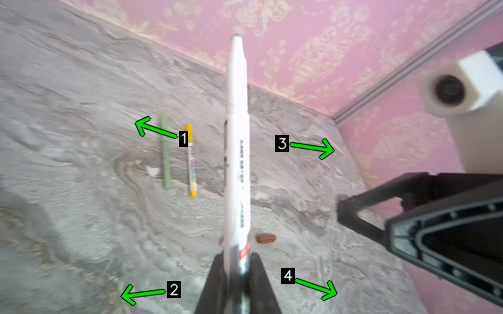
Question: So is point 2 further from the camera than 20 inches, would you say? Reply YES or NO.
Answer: NO

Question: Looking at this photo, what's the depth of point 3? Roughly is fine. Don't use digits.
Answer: twenty-nine inches

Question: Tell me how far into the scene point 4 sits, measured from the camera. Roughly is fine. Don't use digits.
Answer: seventeen inches

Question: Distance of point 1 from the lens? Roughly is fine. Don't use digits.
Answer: fourteen inches

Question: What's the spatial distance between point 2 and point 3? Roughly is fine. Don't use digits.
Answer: twenty-seven inches

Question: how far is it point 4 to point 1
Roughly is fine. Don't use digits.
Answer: nineteen inches

